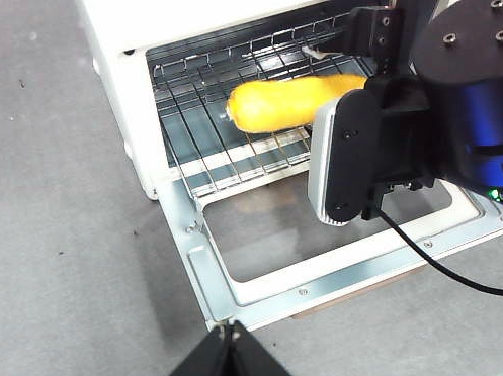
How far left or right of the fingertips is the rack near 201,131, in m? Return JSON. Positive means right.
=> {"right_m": -0.028}
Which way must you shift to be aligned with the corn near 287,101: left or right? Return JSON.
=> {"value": "right"}
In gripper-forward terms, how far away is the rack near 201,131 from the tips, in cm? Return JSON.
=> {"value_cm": 35.5}
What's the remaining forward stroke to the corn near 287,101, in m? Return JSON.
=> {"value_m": 0.303}
